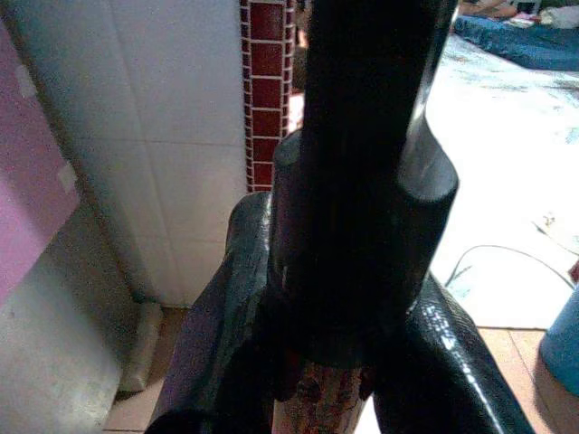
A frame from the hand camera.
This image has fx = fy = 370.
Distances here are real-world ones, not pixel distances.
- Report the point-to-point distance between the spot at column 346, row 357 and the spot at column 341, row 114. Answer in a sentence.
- It comes to 4.0 cm.
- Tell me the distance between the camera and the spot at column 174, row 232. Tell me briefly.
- Roughly 73.9 cm.
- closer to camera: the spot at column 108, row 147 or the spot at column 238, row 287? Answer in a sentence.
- The nearer one is the spot at column 238, row 287.
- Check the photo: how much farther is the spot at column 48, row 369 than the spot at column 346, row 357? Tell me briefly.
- Roughly 45.5 cm.
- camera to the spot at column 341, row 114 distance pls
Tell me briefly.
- 5.3 cm from the camera.
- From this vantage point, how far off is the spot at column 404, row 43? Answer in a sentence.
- The spot at column 404, row 43 sits about 4.9 cm away.
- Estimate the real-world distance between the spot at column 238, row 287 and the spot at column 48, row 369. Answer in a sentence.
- I get 60.3 cm.
